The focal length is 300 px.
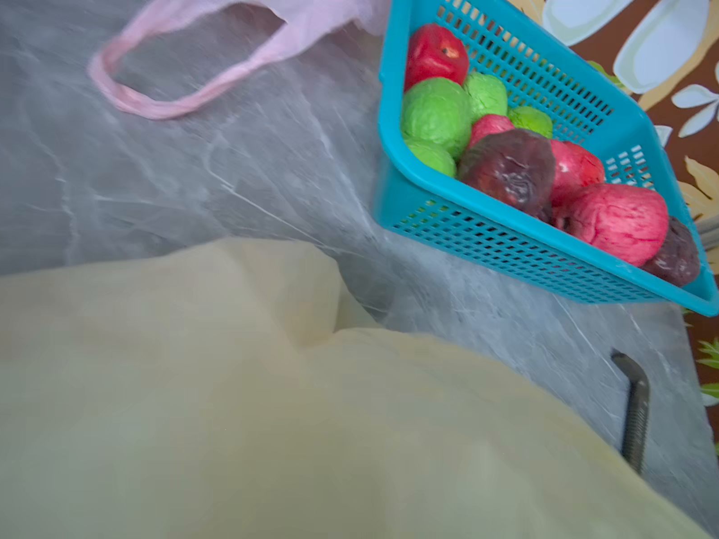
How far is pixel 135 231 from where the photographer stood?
0.202 m

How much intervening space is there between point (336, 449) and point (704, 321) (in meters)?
0.635

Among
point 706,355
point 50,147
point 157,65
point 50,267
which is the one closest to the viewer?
point 50,267

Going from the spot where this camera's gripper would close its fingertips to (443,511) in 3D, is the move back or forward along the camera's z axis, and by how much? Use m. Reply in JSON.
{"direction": "back", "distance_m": 0.034}

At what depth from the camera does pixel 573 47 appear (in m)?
0.357

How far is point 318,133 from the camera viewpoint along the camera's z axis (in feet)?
0.930

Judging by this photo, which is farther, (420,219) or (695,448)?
(695,448)

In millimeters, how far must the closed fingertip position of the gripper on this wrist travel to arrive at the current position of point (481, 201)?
134

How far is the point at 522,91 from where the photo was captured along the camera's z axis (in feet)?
1.139

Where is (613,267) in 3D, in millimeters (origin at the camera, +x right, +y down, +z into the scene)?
(182, -1, 203)

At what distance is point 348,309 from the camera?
23.7 centimetres

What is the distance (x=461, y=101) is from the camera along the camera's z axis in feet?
0.841

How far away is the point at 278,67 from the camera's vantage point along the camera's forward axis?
0.293 meters

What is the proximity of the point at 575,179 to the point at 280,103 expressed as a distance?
301 mm

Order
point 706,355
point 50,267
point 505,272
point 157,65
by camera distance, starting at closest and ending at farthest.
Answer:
point 50,267 → point 157,65 → point 505,272 → point 706,355

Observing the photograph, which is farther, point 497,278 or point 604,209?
point 497,278

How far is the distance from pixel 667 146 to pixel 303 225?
1.767ft

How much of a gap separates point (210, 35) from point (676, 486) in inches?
24.52

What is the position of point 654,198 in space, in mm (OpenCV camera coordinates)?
(226, -51, 214)

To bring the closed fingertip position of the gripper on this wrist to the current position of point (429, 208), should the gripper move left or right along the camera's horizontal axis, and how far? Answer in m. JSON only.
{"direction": "right", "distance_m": 0.042}

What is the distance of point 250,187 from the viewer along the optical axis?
0.240m

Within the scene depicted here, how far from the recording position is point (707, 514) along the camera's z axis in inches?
11.77

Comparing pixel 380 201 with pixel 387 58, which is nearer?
pixel 387 58

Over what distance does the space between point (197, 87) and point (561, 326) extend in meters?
0.407

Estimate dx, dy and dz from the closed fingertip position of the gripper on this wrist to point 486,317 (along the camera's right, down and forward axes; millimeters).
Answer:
(114, -7, 186)

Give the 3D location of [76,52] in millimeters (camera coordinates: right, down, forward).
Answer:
(-197, -141, 228)

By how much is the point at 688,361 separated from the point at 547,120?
0.377 metres
